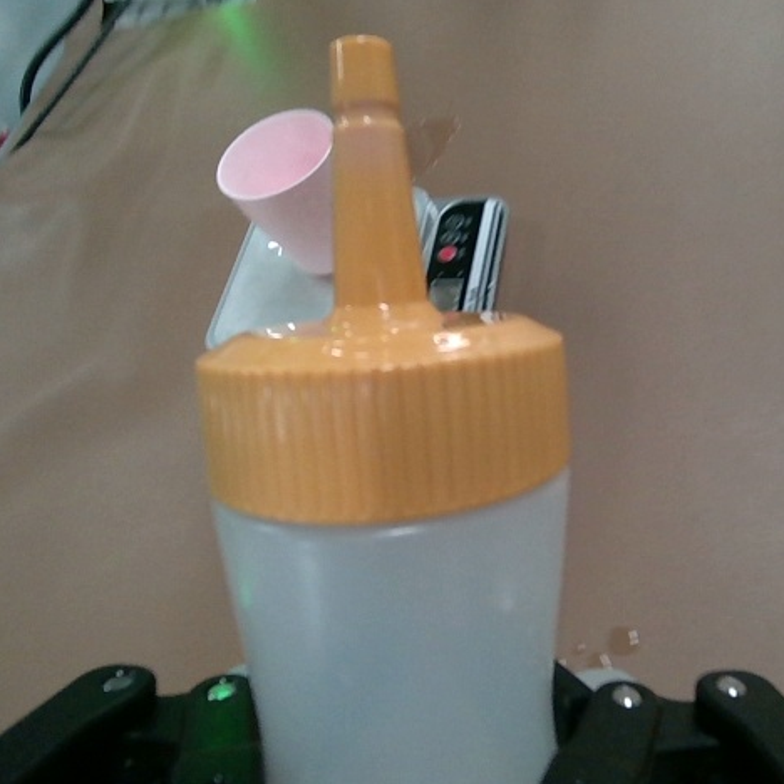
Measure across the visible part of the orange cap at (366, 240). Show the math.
Real size ≈ 6.6 cm
Opposite edges: (344, 38), (397, 520)
Size in pixels = √((397 - 344)² + (520 - 38)²) = 485 px
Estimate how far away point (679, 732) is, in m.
0.102
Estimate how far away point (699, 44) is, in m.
0.525
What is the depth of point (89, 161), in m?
0.662
